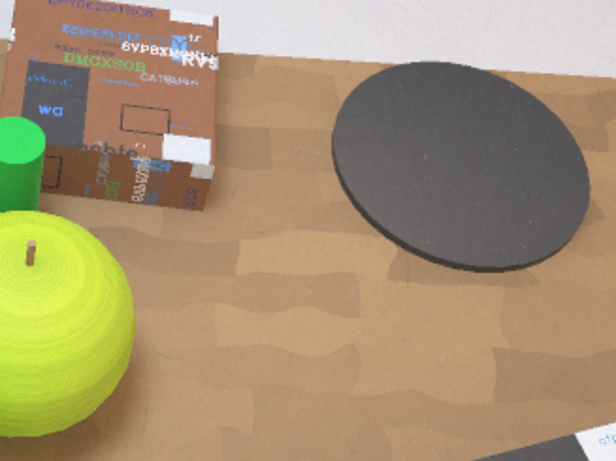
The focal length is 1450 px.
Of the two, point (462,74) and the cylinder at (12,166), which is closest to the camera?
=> cylinder at (12,166)
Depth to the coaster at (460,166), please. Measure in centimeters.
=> 57.4
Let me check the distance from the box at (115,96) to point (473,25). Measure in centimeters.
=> 18.3
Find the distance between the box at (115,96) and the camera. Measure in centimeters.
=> 52.4
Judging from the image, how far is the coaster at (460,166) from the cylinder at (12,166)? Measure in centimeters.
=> 18.7
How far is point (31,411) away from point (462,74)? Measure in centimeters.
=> 25.8
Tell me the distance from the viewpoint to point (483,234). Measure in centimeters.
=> 55.6
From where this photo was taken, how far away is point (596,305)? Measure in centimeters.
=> 55.2
